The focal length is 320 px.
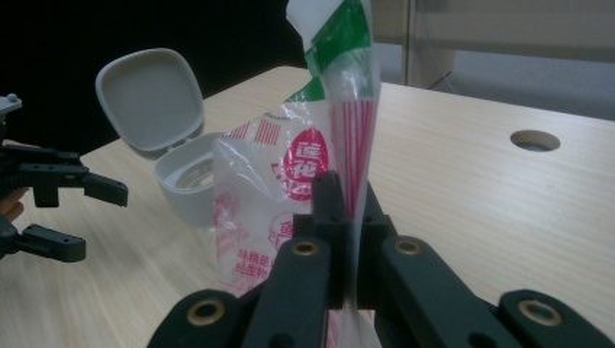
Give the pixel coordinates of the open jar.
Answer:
(180, 183)

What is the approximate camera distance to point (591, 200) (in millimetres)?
286

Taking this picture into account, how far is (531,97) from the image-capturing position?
171.9cm

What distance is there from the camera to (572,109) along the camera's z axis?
1.564m

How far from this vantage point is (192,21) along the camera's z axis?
932 mm

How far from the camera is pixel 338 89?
102mm

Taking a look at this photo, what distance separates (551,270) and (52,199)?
426 millimetres

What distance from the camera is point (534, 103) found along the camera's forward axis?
166.8 centimetres

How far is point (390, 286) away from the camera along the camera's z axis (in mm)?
64

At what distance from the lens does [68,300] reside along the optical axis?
0.288 m

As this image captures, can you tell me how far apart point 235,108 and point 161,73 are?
1.097 feet

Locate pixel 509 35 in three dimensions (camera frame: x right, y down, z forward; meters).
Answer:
(0.912, -0.623, 1.407)

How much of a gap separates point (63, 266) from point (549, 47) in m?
1.763

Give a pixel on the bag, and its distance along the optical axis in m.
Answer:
(319, 152), 0.139 m

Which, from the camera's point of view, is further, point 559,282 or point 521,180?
point 521,180

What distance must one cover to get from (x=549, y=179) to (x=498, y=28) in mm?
1433

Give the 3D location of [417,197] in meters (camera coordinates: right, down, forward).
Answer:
(0.113, 0.025, 0.325)

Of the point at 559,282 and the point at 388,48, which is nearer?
the point at 559,282

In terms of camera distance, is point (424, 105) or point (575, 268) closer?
point (575, 268)
